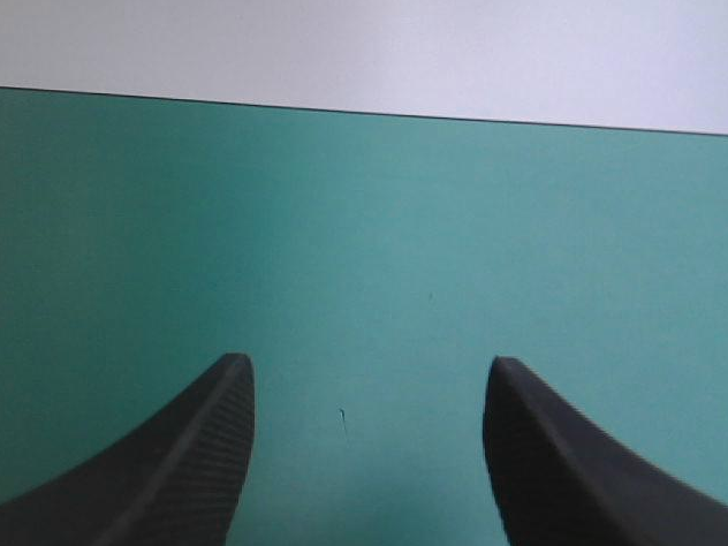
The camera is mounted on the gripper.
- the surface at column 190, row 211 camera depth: 0.40m.
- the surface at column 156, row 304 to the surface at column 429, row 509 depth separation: 0.06m.
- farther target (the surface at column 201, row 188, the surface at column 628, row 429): The surface at column 201, row 188.
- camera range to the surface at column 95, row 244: 0.39m.
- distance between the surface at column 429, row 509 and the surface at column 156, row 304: 0.21m.
